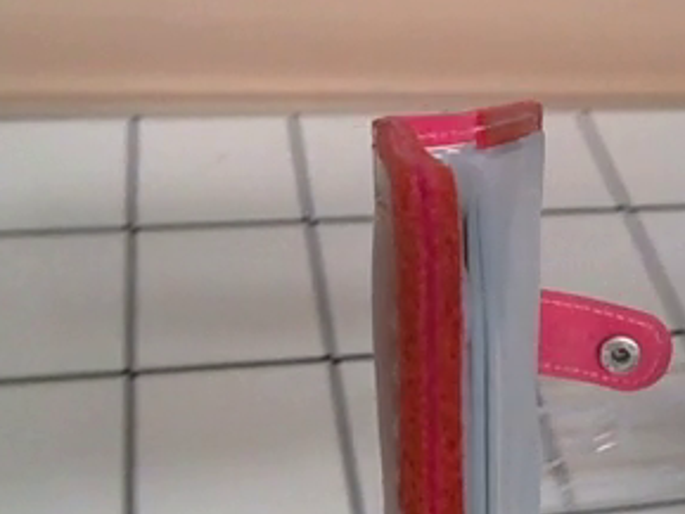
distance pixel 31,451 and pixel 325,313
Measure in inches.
about 6.3 inches
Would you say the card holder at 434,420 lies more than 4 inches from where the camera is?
no
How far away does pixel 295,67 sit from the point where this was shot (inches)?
about 25.1 inches
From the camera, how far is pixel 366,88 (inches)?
about 25.7 inches
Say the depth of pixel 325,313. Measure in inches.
about 19.8 inches
